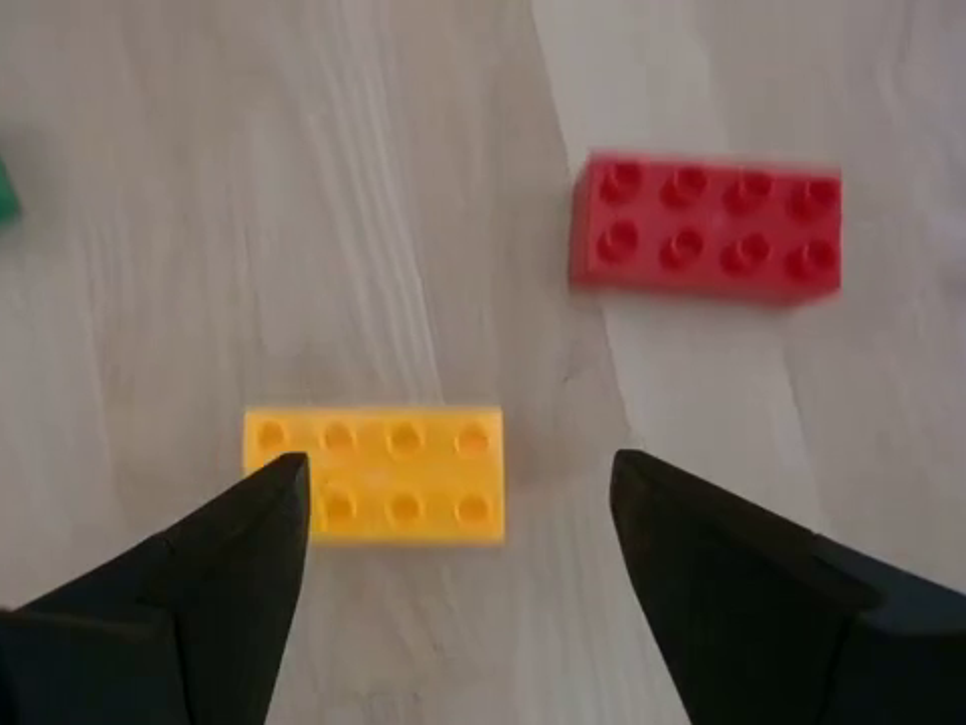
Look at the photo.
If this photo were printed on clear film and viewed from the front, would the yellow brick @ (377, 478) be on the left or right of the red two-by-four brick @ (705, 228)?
left
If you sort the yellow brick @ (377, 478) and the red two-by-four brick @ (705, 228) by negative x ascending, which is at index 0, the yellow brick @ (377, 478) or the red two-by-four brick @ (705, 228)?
the red two-by-four brick
